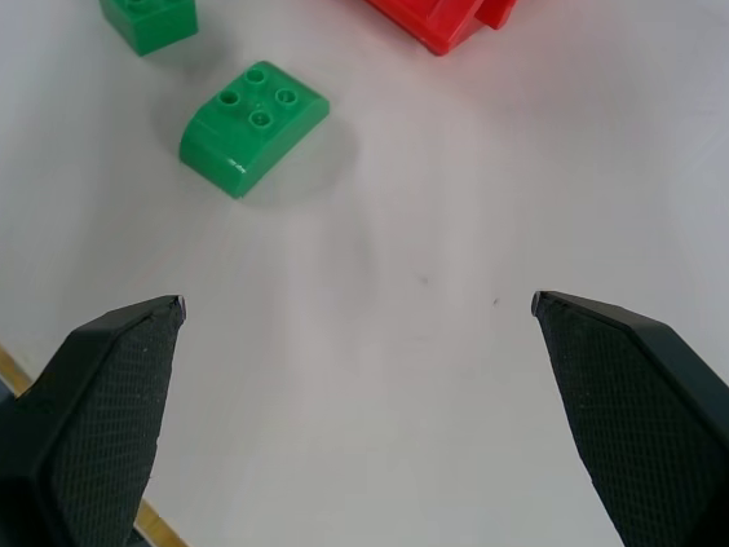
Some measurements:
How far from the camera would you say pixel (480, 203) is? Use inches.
9.0 in.

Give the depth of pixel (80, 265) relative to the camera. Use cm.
Around 18.5 cm.

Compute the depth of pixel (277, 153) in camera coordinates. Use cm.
It's roughly 20.5 cm from the lens.

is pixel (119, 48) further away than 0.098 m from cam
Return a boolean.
true

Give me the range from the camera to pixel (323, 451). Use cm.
Depth: 17.1 cm.

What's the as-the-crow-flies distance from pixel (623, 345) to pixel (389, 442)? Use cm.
About 11.5 cm, straight-line.

